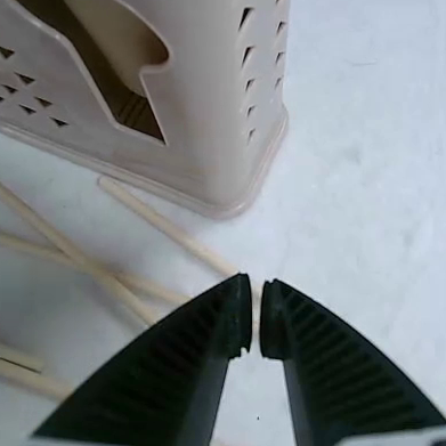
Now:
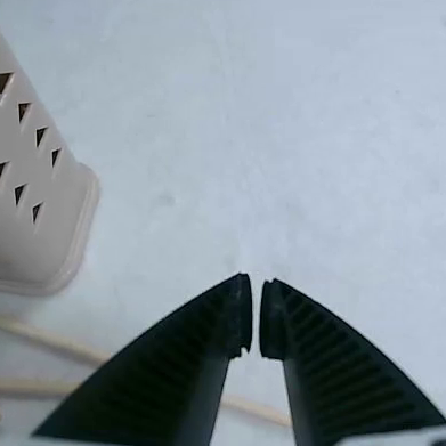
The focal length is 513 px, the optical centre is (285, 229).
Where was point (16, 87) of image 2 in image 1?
[284, 3]
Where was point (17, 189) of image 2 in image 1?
[249, 109]
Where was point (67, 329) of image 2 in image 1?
[234, 257]
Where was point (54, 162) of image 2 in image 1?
[274, 90]
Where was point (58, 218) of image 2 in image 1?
[258, 147]
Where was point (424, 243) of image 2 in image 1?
out of view
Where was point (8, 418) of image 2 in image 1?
hidden
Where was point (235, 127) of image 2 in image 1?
[436, 96]
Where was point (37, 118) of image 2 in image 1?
[282, 40]
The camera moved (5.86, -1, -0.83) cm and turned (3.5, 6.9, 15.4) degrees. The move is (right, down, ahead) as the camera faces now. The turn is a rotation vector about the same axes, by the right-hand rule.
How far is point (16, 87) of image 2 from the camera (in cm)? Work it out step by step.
Match in image 1: (284, 3)
Lens distortion: small
Without the rotation = (284, 3) rotated by (-3.5, -6.9, -15.4) degrees = (168, 53)
Disparity in x = 168 - 16 = 152 px
Pixels from centre = 168 - 285 = -117 px
Depth = (focal length * move right - pixels from centre * move ahead) / disparity = (513 * 5.86 - (-117) * (-0.83)) / 152 = (3006.18 - 97.11) / 152 = 2909.07 / 152 = 19.1 cm
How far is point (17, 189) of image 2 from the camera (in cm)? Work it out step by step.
Match in image 1: (249, 109)
Lens distortion: small
Without the rotation = (249, 109) rotated by (-3.5, -6.9, -15.4) degrees = (161, 162)
Disparity in x = 161 - 17 = 144 px
Pixels from centre = 161 - 285 = -124 px
Depth = (focal length * move right - pixels from centre * move ahead) / disparity = (513 * 5.86 - (-124) * (-0.83)) / 144 = (3006.18 - 102.92) / 144 = 2903.26 / 144 = 20.2 cm
